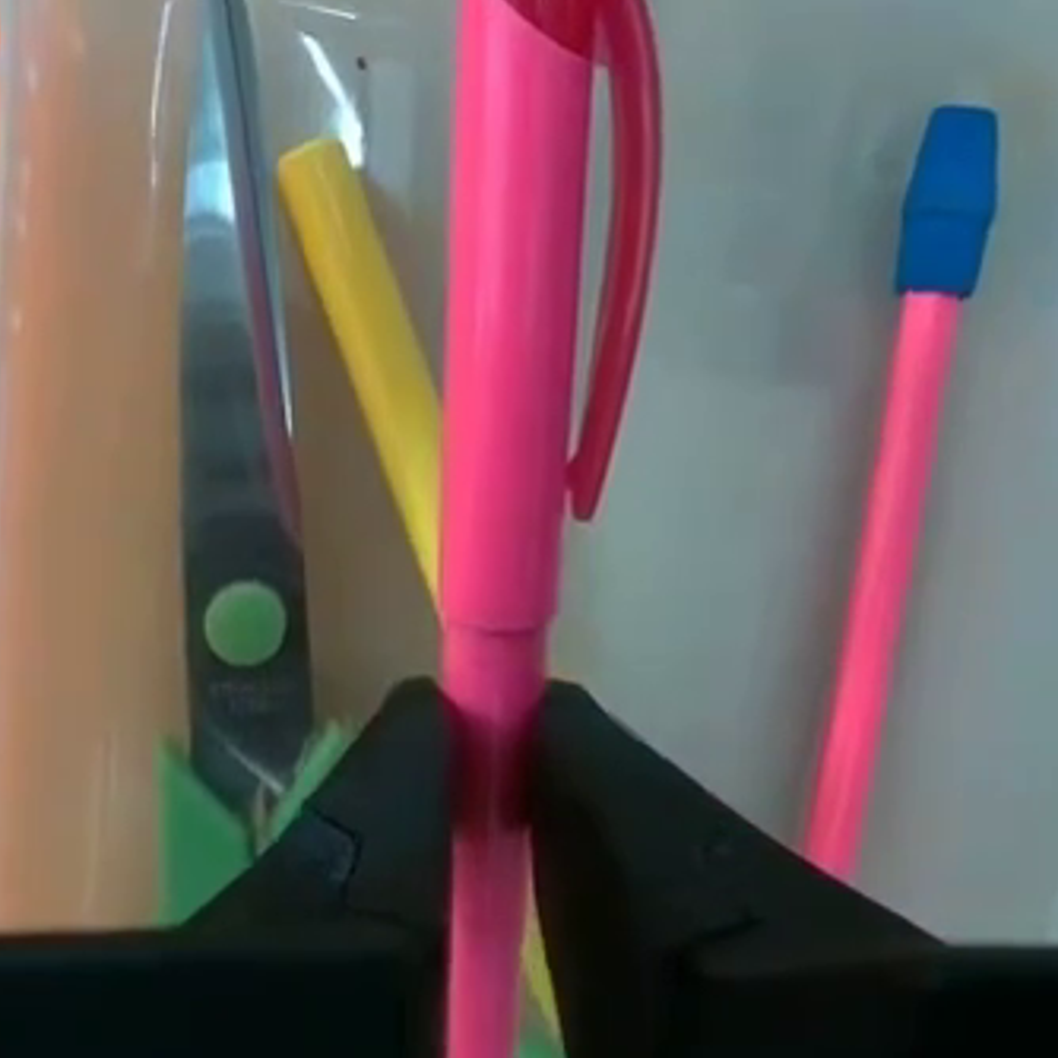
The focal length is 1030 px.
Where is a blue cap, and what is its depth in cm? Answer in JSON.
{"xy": [951, 191], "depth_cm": 13.4}
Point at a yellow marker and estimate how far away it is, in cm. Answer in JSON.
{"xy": [318, 175], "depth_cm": 12.3}
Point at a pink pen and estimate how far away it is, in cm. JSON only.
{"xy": [521, 93], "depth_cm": 7.7}
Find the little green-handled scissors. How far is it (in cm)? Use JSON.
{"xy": [254, 742], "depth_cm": 13.2}
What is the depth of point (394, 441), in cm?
12.8
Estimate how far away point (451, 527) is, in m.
0.092
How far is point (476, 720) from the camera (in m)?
0.095
